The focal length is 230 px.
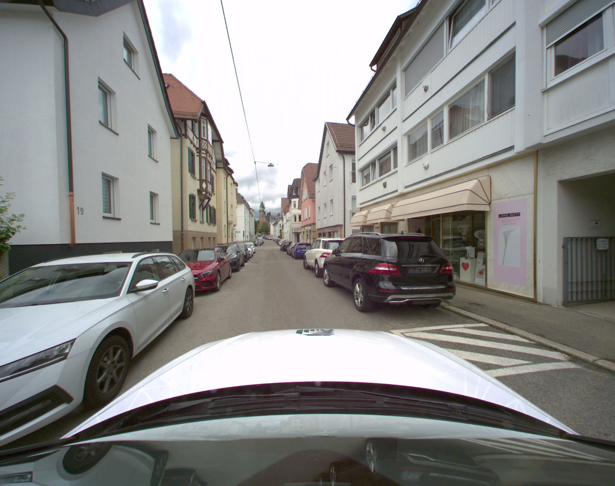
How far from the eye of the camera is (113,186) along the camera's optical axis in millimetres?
8170

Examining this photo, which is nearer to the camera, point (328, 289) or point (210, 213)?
point (328, 289)

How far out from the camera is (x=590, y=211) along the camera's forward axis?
506 cm

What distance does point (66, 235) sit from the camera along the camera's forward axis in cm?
606

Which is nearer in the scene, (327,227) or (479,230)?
(479,230)

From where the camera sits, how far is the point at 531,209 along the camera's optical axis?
17.0 ft

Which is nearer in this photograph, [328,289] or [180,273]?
[180,273]

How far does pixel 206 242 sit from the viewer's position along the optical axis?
2040 centimetres

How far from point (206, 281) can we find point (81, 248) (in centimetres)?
351

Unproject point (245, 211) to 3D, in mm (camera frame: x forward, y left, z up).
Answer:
(55484, 15983, 7198)

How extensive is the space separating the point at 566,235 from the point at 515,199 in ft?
3.88

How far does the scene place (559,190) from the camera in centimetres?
487

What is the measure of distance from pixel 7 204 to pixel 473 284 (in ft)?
36.9

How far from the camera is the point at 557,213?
192 inches

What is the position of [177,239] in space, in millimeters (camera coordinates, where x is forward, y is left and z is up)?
(15662, 9155, 140)

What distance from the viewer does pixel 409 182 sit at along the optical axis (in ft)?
31.2

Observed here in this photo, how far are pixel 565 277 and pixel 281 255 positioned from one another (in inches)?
878

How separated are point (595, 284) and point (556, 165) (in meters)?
2.80

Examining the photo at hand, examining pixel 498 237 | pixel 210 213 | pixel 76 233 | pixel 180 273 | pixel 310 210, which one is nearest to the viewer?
pixel 180 273

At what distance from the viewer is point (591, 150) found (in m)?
4.28

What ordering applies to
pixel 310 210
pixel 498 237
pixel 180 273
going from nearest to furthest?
pixel 180 273 < pixel 498 237 < pixel 310 210

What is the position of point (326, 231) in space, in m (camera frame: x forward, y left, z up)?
(24.20, -1.53, 1.10)

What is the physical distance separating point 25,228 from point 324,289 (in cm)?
795
